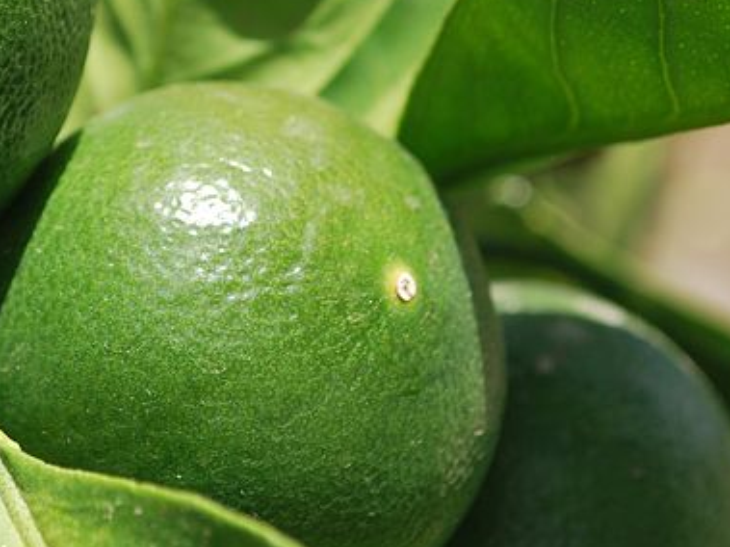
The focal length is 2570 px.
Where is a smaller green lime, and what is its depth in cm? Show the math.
Position in the image: (243, 322)
Edge pixels: (16, 207), (490, 445)
Size in pixels = sqrt((490 - 16)^2 + (445 - 207)^2) = 530 px
Real size: about 4.1 cm
Depth = focal length * real size / size in pixels = 2570 * 4.1 / 530 = 19.9 cm
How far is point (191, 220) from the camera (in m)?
0.20
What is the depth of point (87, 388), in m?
0.20
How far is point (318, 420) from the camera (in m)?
0.20
